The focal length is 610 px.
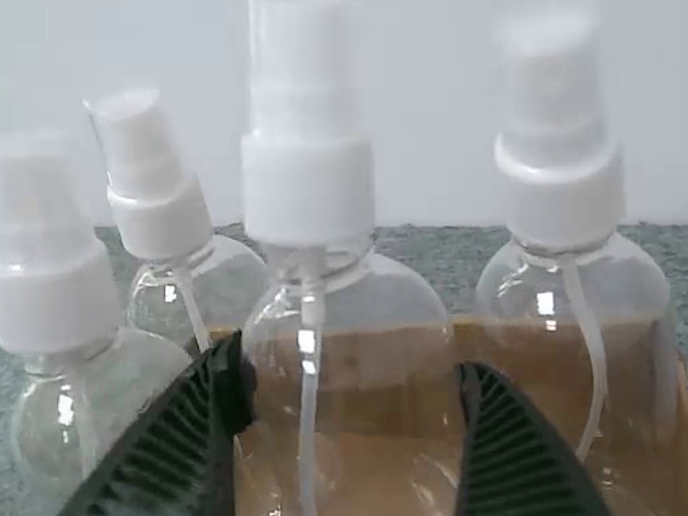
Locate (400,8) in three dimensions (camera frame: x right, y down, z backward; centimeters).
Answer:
(2.8, -12.5, -30.2)

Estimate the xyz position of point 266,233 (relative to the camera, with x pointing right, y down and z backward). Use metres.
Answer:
(-0.013, -0.004, -0.101)

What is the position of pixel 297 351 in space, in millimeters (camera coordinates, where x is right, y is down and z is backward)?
(-9, 17, -114)

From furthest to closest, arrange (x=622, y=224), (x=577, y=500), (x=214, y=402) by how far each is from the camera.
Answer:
1. (x=622, y=224)
2. (x=214, y=402)
3. (x=577, y=500)

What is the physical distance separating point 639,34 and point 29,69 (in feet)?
1.286

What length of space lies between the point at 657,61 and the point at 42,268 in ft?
0.862

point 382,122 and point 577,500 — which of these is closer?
point 577,500

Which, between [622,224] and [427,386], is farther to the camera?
[622,224]

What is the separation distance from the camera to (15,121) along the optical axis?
472 millimetres

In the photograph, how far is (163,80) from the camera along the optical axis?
1.279 ft

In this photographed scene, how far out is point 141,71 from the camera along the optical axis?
1.293 feet

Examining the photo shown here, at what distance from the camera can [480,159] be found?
32.9cm

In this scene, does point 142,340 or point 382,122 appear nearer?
point 142,340

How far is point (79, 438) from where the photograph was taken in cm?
13.7

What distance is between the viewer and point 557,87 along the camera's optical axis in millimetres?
98

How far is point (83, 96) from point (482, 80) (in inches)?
10.97

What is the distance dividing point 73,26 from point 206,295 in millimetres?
307

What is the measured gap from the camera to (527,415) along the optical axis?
10.2 cm

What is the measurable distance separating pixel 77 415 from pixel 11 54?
0.388 metres

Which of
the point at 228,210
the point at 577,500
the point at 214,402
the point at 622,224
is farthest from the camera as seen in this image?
the point at 228,210

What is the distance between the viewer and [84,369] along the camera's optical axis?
0.132 meters

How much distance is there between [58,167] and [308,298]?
5.6 centimetres

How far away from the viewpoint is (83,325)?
127 millimetres
